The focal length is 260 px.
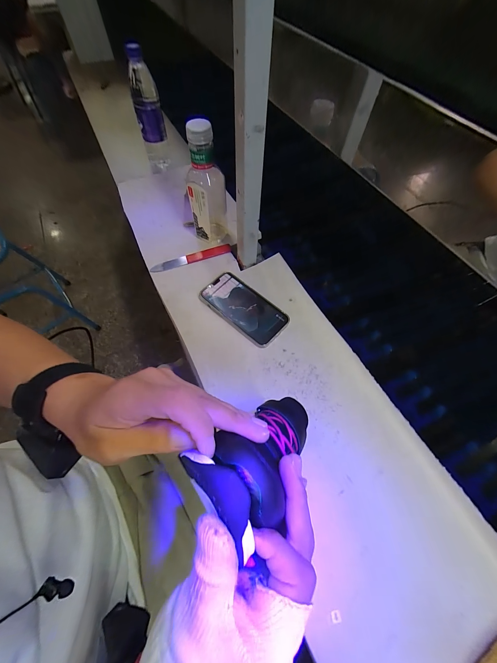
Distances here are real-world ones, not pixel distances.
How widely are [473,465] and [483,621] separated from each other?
0.676ft

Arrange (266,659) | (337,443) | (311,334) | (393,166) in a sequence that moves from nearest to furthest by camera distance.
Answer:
1. (266,659)
2. (337,443)
3. (311,334)
4. (393,166)

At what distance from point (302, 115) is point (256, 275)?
0.281 m

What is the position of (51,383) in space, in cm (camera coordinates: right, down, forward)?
(-18.1, 4.8, 24.0)

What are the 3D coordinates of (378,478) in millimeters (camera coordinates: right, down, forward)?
(176, 200, 355)

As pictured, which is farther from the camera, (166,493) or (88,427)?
(166,493)

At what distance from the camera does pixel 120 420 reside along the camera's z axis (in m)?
0.184

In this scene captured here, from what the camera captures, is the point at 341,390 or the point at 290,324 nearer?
the point at 341,390

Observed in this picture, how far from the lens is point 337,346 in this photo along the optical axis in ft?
1.475

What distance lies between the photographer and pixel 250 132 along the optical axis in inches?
12.76

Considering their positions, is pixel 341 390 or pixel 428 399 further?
pixel 428 399

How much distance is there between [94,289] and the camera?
54.76 inches

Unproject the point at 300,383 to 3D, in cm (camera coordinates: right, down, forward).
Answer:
(8.3, 8.3, 41.7)

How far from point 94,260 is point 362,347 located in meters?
1.469

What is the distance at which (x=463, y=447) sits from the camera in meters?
0.440

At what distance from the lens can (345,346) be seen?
0.451 m

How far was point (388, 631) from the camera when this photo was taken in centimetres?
27.8

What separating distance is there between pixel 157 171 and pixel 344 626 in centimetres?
95.0

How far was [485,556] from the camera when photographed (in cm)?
31.2

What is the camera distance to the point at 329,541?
0.321 metres

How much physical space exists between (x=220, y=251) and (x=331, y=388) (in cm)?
34.7

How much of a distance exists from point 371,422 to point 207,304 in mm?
333

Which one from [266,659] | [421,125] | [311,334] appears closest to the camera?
[266,659]
